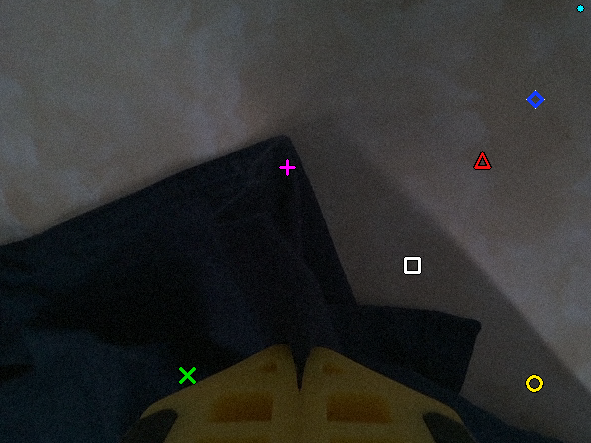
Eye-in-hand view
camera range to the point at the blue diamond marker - 5.6 inches
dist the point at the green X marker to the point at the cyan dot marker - 7.8 inches
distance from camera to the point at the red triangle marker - 5.8 inches
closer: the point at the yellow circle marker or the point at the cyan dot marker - the point at the cyan dot marker
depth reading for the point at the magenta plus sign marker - 5.5 inches
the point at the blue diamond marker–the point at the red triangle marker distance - 1.1 inches
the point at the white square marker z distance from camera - 6.1 inches
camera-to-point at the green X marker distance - 6.2 inches
